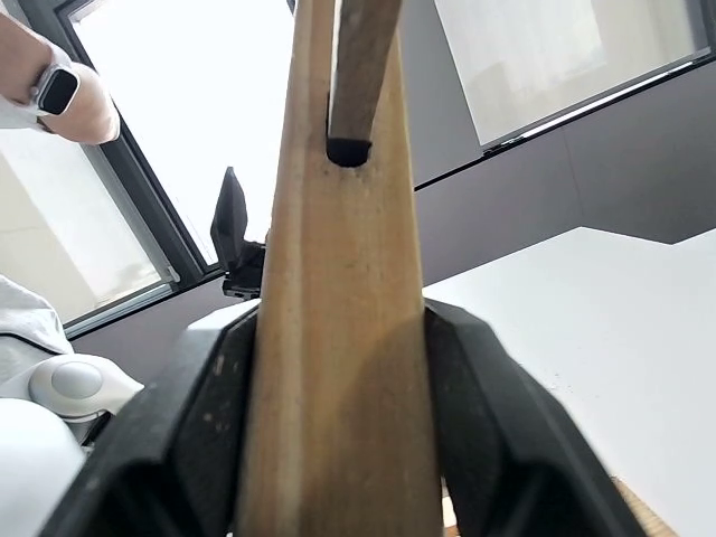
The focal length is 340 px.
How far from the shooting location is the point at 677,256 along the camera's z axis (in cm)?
59.5

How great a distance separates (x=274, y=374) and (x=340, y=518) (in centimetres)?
3.2

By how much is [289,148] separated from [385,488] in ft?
0.296

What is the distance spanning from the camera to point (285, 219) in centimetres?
9.1

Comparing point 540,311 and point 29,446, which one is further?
point 540,311

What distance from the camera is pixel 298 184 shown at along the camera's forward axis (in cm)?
9.5

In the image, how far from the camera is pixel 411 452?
2.92 inches

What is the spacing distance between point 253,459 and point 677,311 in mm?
638

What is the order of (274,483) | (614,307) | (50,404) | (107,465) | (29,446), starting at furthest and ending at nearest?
1. (614,307)
2. (50,404)
3. (29,446)
4. (274,483)
5. (107,465)

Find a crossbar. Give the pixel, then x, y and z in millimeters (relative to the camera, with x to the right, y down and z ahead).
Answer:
(360, 56), at (3, -51, 76)

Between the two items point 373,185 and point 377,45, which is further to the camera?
point 373,185

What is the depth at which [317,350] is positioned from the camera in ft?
0.262

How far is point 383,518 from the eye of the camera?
0.068 metres

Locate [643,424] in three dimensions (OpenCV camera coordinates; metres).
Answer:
(0.314, 0.145, 0.359)

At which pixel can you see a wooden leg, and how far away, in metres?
[337, 279], 0.087 metres

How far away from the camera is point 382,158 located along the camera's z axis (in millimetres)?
100

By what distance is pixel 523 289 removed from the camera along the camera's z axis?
28.45 inches

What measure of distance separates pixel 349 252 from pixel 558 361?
0.518m

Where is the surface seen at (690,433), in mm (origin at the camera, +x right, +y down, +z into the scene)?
(337, 143, 328)
